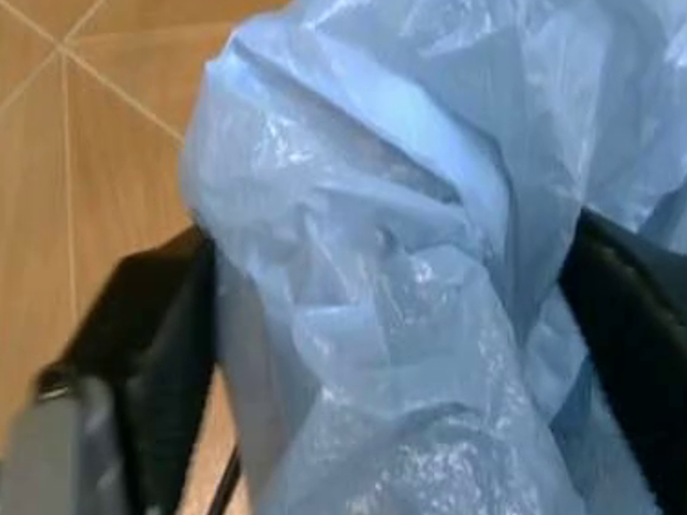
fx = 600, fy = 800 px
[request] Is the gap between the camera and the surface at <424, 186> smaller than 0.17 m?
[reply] yes
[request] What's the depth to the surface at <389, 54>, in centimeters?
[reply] 11.2 cm
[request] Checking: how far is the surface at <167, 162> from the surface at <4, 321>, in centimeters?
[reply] 10.2 cm
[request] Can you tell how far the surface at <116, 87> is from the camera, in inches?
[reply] 13.6 in
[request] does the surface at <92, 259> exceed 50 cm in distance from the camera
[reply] no
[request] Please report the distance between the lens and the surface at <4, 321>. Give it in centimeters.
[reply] 29.1 cm
